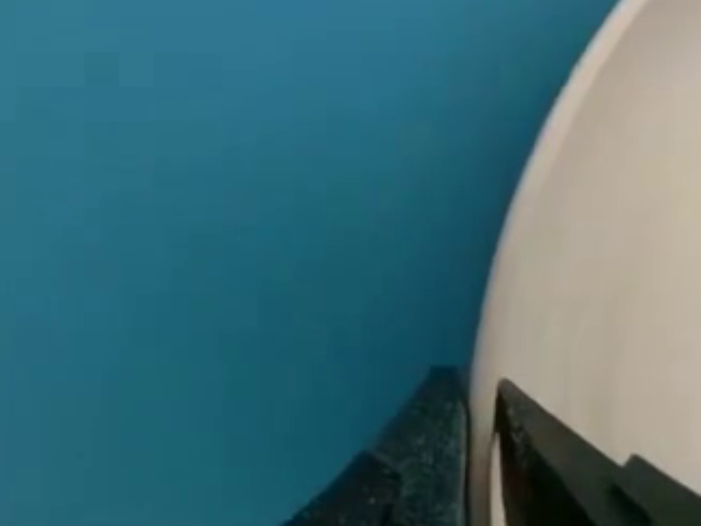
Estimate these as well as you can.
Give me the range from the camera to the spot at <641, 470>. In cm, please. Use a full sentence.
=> From where the picture was taken, the spot at <641, 470> is about 7.0 cm away.
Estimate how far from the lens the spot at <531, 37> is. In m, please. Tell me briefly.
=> The spot at <531, 37> is at a depth of 0.124 m.
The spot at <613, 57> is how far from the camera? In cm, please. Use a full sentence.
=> In camera coordinates, the spot at <613, 57> has a depth of 10.8 cm.
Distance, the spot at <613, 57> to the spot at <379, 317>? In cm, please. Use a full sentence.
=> The segment joining the spot at <613, 57> and the spot at <379, 317> has a length of 5.7 cm.
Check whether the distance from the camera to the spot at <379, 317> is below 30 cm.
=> Yes.
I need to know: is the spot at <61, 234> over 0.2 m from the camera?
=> No.
